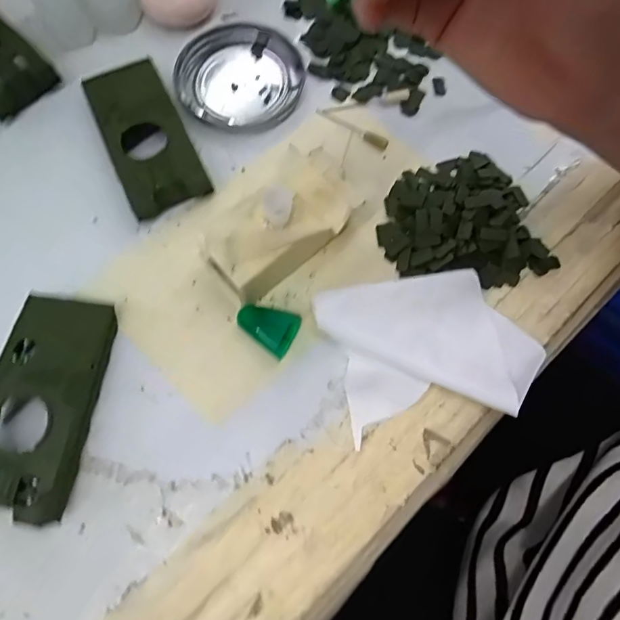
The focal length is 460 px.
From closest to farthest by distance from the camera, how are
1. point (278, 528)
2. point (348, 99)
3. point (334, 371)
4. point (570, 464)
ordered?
point (278, 528), point (334, 371), point (348, 99), point (570, 464)

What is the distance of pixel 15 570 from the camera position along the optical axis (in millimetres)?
212

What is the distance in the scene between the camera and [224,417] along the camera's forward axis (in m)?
0.230

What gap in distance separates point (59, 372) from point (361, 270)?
161 mm

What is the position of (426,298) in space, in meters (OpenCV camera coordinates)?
(0.062, -0.006, 0.245)

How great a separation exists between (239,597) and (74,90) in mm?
295

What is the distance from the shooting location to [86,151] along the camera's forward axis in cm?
27.4

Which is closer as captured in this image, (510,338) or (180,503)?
(180,503)

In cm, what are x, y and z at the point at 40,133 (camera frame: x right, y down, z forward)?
(-16.2, -10.6, 27.7)

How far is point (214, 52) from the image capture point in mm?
298

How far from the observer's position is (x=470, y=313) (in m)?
0.245

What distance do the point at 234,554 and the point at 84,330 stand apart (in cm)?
13.0

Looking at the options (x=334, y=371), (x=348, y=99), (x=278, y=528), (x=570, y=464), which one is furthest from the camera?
(x=570, y=464)

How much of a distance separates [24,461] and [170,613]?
0.093 metres

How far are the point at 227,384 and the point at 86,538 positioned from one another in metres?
0.094

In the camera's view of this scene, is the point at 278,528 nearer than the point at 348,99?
Yes

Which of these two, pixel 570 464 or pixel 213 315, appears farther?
pixel 570 464

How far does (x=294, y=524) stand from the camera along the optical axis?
0.711ft

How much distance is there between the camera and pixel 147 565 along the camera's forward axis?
212 millimetres

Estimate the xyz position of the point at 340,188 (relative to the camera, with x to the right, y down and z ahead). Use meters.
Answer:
(0.015, -0.061, 0.232)

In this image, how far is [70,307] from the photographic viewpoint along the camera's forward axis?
237mm

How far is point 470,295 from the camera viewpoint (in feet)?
0.809

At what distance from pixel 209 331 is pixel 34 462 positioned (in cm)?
9.8
